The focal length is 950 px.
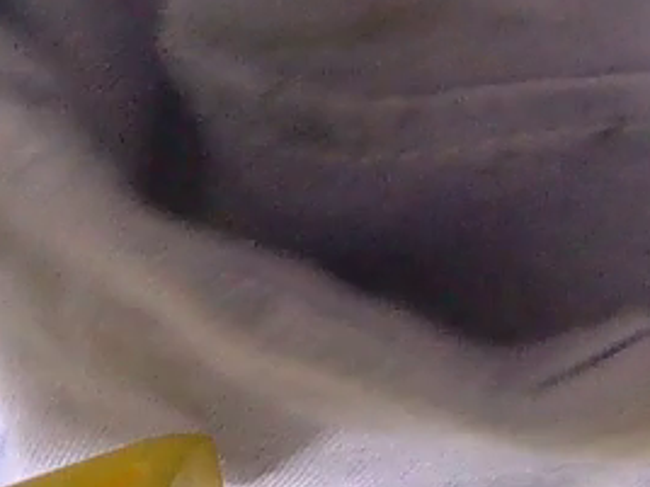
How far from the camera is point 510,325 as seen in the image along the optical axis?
4.34 inches

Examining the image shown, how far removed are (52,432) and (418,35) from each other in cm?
7.1

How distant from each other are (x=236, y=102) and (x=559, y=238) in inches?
1.63

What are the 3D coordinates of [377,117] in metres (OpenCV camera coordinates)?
(0.006, -0.015, 0.108)

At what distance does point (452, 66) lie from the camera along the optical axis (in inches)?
4.03

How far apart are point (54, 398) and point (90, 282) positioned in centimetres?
1.8

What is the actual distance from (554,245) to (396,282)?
20 mm

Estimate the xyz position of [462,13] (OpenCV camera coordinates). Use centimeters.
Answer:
(1.5, -2.5, 9.9)

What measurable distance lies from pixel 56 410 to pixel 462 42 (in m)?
0.071

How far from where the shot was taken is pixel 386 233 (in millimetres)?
113

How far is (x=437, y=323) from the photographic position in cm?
11.3

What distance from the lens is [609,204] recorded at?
10.0cm

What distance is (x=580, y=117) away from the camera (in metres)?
0.098

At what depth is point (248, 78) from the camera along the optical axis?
0.112 metres

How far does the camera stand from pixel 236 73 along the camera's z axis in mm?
113

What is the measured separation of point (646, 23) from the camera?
3.53 inches

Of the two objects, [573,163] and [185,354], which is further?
[185,354]

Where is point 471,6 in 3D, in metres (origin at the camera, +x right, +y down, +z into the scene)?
(0.016, -0.025, 0.098)
